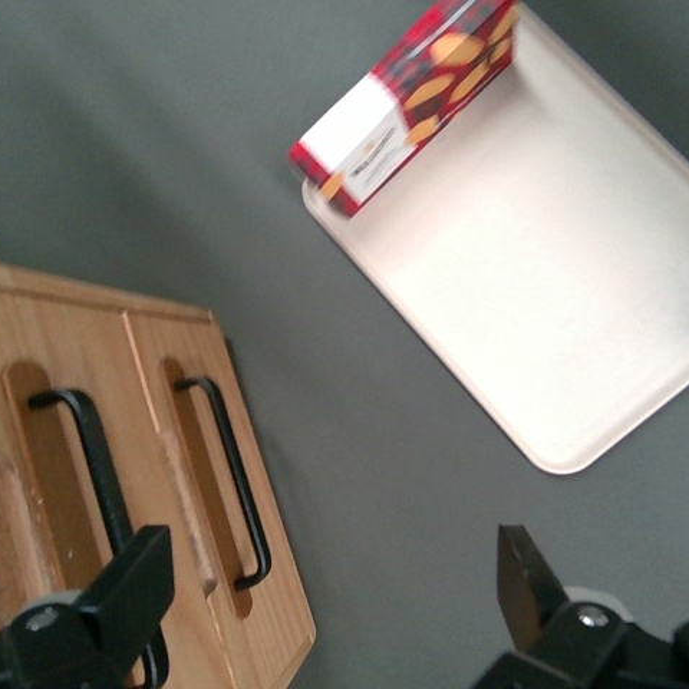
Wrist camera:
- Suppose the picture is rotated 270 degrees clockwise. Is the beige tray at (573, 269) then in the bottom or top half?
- top
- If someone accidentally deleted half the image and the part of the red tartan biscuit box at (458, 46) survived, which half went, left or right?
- left
